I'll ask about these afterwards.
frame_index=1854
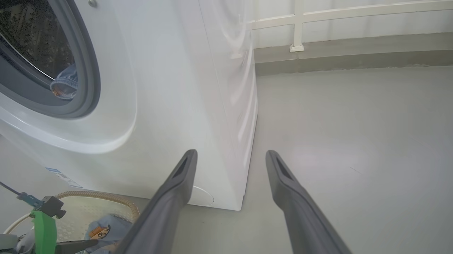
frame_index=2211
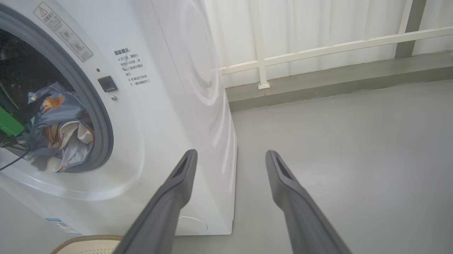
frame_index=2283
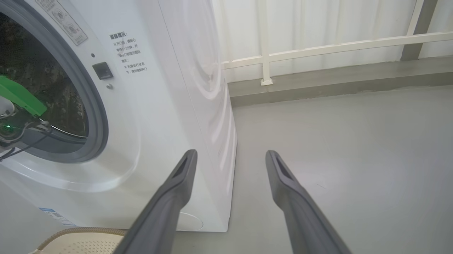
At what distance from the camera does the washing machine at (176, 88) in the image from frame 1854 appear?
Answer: Close to 19.9 cm.
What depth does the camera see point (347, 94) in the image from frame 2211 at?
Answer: 95.7 cm, roughly.
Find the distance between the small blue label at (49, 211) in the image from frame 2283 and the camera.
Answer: 50.4 cm, roughly.
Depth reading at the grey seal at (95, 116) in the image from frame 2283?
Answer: That's 28.5 cm.
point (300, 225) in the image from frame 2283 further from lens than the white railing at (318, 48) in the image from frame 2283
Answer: no
